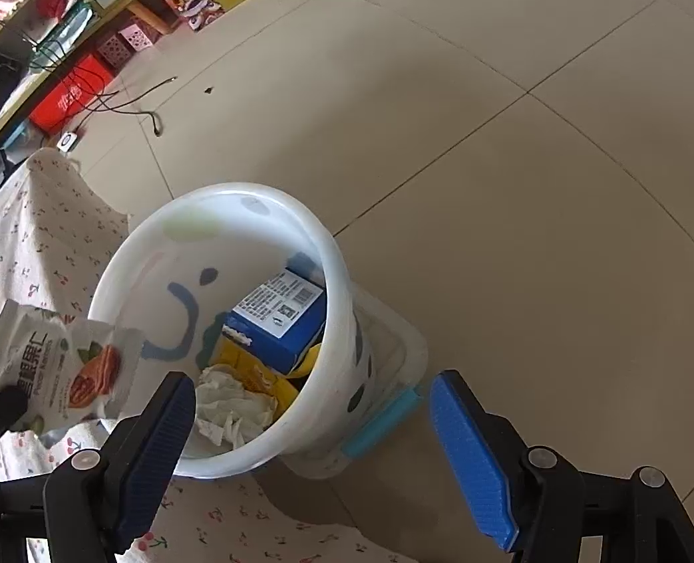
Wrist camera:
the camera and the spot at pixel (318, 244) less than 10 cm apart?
no
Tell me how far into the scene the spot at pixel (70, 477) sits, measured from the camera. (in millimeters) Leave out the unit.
60
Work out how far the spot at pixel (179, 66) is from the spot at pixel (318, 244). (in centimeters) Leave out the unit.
93.8
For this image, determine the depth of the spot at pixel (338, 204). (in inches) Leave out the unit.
23.7
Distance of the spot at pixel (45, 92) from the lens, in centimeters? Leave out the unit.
87.3
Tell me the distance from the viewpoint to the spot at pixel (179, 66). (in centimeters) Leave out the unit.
88.2
